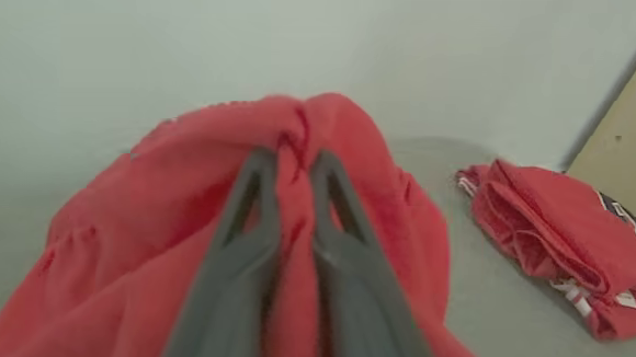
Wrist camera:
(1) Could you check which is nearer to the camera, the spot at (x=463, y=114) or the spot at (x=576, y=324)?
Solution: the spot at (x=576, y=324)
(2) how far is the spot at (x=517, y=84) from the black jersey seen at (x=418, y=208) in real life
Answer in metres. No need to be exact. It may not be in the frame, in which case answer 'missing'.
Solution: missing
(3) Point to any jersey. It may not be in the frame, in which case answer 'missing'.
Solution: (x=588, y=249)
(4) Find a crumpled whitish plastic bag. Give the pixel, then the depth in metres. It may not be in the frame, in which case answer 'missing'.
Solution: missing
